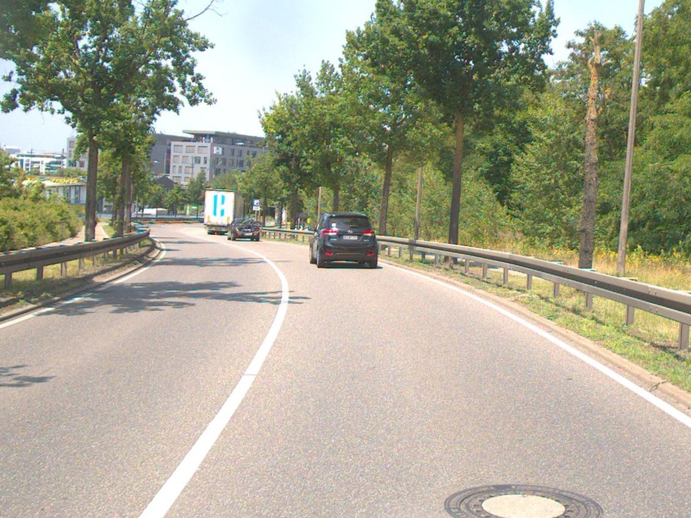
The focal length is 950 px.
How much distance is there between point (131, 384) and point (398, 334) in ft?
14.5

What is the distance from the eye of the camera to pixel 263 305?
1649 centimetres

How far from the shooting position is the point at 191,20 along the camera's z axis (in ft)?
91.1

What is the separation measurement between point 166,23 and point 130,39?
6.28ft

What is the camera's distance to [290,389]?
28.9 feet

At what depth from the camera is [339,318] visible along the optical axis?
14524 millimetres

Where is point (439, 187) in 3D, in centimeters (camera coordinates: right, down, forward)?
(583, -417, 5851)

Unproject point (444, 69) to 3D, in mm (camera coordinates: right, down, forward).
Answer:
(2860, -5242, 27363)

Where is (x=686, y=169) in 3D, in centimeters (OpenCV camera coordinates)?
(1216, -305, 3297)

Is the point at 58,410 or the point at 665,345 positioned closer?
the point at 58,410

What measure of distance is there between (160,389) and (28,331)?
16.4 feet

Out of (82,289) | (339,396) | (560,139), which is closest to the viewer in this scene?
(339,396)

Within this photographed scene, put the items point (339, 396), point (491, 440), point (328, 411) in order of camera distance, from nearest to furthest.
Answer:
point (491, 440), point (328, 411), point (339, 396)

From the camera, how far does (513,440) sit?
6.62 m

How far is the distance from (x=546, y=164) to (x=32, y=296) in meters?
28.9

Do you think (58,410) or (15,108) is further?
(15,108)

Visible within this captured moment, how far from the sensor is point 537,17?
27.5m

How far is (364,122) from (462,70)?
46.3ft

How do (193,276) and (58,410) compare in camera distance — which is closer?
(58,410)

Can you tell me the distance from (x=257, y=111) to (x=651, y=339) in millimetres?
54555

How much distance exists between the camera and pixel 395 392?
8.46m

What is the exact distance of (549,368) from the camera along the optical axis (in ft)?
32.1

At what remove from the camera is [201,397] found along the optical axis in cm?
835
